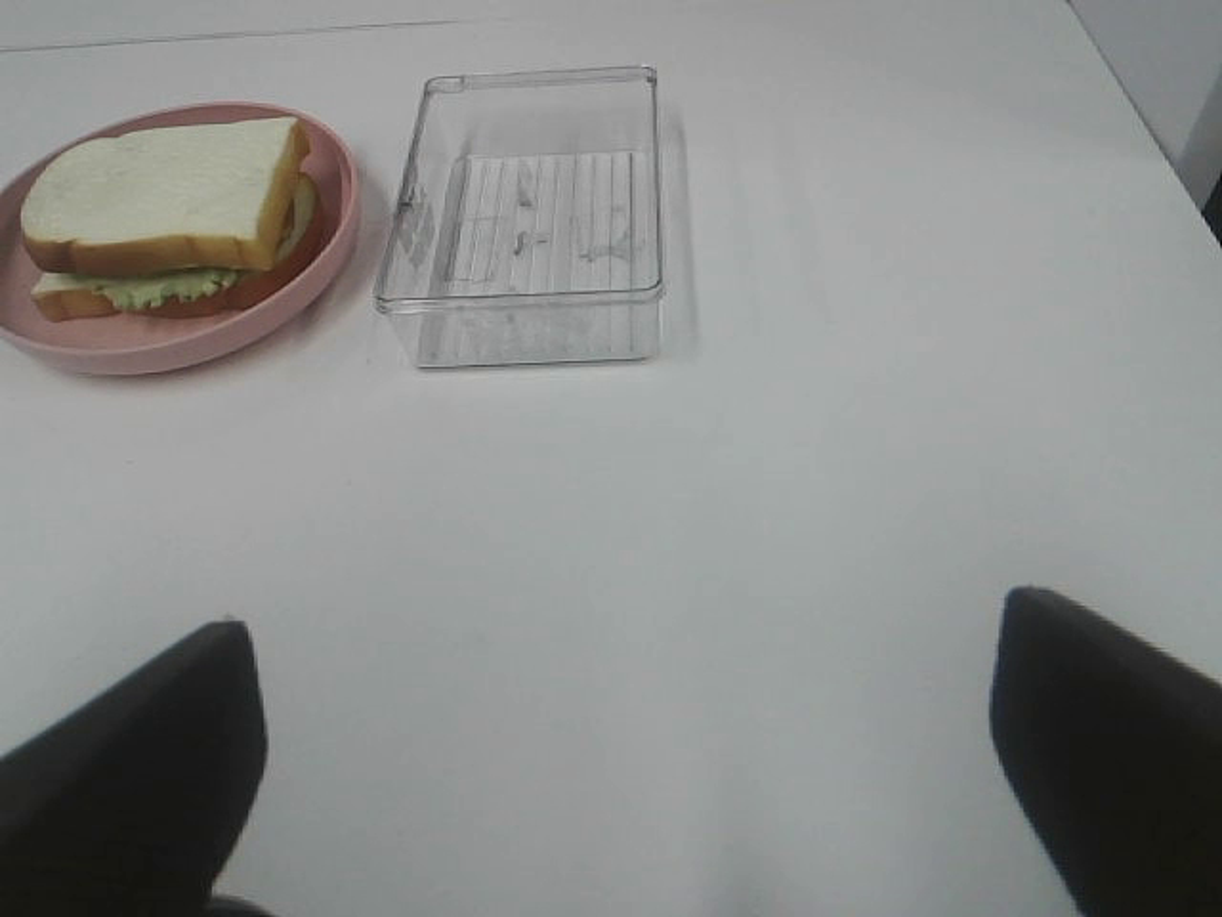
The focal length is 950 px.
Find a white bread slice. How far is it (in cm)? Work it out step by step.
Pixel: (163, 199)
Edges: (26, 203), (291, 193)
Apparent size = sqrt((291 - 26)^2 + (203 - 193)^2) = 265 px
Actual size ≈ 13.4 cm
Distance = focal length * actual size / apparent size = 950 * 13.4 / 265 = 48.0 cm
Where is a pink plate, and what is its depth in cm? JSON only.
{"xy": [117, 344], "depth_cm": 47.5}
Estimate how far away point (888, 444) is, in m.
0.41
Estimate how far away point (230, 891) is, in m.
0.31
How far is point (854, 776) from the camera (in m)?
0.32
